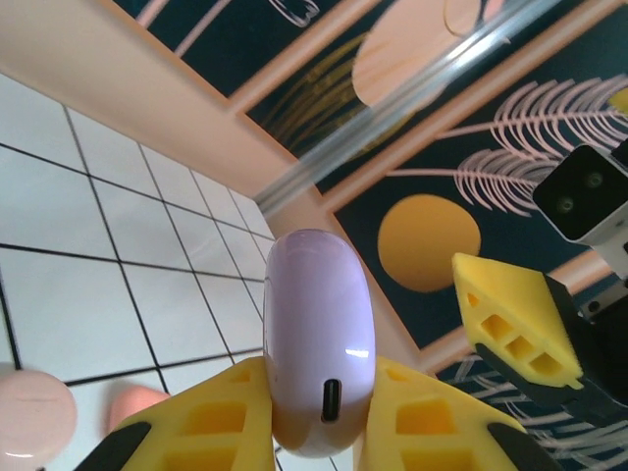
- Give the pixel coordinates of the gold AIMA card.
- not found
- Which has more distance from the camera: the point at [509, 103] or the smooth lilac oval charging case?
- the point at [509, 103]
